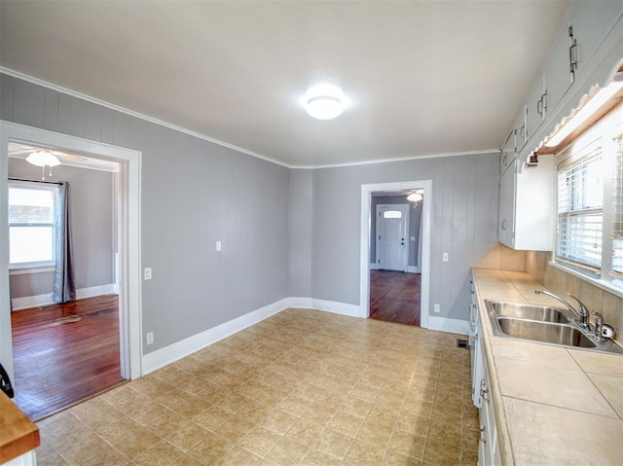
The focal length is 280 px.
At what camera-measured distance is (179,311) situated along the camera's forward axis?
314cm

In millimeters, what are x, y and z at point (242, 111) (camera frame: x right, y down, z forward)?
(-622, -1102, 2551)

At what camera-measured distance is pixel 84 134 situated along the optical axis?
7.63 feet

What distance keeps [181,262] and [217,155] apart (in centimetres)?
140

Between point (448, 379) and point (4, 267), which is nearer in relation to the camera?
point (4, 267)

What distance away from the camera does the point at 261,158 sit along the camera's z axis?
4305mm

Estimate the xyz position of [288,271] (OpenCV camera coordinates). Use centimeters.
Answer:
(-41, 70, 508)

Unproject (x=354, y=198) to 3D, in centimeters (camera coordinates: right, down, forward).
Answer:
(71, -56, 464)

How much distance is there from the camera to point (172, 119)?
2803 mm

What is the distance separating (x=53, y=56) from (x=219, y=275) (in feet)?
8.36

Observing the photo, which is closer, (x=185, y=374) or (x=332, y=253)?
(x=185, y=374)

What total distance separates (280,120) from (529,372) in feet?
8.57

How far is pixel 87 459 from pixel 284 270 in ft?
11.2

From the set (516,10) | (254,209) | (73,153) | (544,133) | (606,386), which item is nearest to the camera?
(606,386)

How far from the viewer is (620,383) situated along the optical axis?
1094mm

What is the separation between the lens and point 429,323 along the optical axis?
4098 millimetres

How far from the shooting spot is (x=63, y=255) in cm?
523

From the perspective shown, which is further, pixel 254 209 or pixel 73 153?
pixel 254 209

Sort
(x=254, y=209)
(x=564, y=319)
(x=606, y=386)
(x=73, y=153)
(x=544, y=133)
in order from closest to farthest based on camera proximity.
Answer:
(x=606, y=386) < (x=544, y=133) < (x=564, y=319) < (x=73, y=153) < (x=254, y=209)

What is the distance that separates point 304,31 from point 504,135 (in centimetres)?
270

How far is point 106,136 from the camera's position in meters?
2.47

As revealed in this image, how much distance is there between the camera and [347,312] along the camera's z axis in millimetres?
4715

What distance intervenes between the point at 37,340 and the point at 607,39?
18.3 ft
